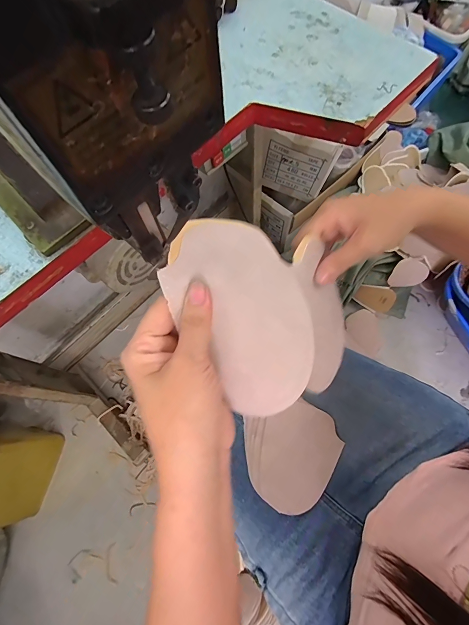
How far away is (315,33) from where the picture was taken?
0.484 m

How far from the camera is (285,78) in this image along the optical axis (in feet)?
1.492

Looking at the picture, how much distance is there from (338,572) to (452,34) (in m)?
1.808

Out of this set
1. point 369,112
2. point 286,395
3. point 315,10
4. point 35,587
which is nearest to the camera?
point 286,395

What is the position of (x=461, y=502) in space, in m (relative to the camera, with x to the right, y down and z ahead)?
(0.211, 0.176, 0.289)

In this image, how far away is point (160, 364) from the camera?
18.7 centimetres

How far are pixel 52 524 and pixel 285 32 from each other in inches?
53.10

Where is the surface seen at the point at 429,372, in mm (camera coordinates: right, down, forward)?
(630, 196, 1011)

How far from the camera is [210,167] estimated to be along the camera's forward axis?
0.499 meters

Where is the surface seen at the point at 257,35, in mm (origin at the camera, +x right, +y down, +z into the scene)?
(36, -432, 487)

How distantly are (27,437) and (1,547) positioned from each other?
295mm

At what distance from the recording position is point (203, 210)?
1173mm

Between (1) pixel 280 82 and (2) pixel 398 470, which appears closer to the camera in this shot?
(2) pixel 398 470

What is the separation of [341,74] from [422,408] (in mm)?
480

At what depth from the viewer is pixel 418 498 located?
0.314m

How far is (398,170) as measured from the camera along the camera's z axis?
1067 millimetres

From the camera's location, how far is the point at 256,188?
33.42 inches

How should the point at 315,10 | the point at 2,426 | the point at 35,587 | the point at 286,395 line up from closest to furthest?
the point at 286,395
the point at 315,10
the point at 35,587
the point at 2,426

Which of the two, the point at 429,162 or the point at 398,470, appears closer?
the point at 398,470

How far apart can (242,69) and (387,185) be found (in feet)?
2.521

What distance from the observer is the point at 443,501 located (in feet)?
0.983

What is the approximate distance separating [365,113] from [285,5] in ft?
0.857

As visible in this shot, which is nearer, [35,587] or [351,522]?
[351,522]
